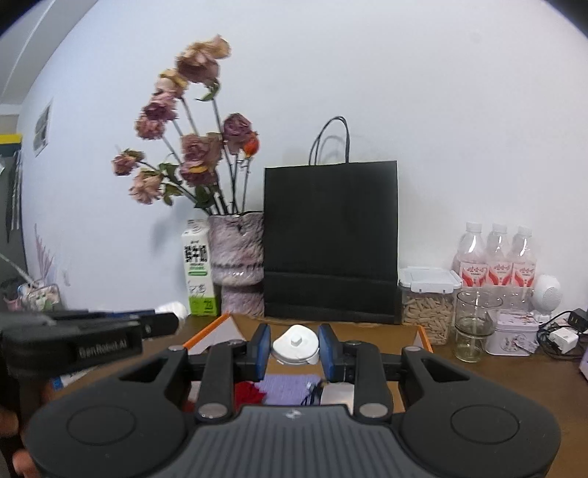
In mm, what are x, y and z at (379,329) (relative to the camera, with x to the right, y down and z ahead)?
(132, 101, 411)

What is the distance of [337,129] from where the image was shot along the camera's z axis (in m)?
0.537

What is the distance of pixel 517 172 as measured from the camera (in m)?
0.411

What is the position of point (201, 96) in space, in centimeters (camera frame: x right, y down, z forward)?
(-26.2, -47.0, 62.4)

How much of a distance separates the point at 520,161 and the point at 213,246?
0.698m

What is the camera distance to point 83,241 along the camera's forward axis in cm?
100.2

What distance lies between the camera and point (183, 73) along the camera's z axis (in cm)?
31.4

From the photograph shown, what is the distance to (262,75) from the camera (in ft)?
1.832

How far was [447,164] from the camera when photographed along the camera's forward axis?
47.1 cm

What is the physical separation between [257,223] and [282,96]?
0.314 metres

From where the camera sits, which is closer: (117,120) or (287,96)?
(287,96)

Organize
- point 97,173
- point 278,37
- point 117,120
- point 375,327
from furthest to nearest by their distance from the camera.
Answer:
point 97,173 > point 117,120 > point 278,37 > point 375,327

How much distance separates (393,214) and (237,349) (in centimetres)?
39.2

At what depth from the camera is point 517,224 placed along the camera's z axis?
436mm

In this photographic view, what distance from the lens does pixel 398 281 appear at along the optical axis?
0.448 meters

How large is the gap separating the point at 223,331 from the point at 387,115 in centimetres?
53.3

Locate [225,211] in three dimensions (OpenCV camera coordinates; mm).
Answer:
(-143, -111, 544)

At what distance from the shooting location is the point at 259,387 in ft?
1.196

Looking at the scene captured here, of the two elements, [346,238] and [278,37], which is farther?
[278,37]

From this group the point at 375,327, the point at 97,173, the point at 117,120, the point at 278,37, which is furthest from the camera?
the point at 97,173

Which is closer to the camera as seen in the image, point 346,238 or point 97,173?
point 346,238

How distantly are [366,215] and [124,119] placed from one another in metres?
0.927

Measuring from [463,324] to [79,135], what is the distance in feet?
5.205
